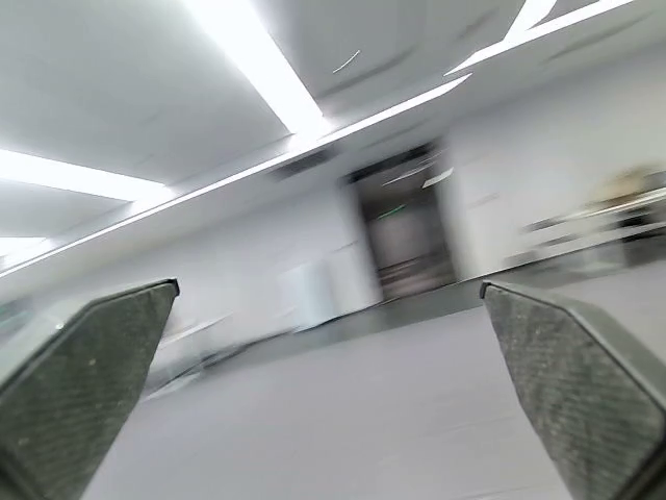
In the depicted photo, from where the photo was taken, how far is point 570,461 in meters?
0.082

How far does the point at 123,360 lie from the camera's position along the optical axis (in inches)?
3.12

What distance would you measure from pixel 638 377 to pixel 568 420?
0.073 feet

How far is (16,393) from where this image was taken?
0.217ft

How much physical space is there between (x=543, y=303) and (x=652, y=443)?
0.034 metres

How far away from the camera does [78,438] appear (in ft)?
0.260

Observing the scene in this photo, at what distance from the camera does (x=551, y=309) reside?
75 mm

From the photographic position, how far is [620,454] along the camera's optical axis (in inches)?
2.76

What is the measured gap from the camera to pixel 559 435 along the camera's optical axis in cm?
8.2

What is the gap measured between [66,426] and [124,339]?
2.5cm

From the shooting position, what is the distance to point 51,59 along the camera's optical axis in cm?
188.5

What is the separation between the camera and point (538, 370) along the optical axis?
0.266ft

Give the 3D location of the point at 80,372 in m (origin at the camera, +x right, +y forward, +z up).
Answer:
(-0.061, 0.076, -0.025)

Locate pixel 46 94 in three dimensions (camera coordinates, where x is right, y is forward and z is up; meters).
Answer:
(-1.950, 2.129, 1.188)

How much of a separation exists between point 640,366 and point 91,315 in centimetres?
12.2

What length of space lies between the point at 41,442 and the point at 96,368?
2.0 centimetres

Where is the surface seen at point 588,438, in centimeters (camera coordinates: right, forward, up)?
(6.3, 7.6, -4.1)

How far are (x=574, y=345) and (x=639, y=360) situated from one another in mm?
11
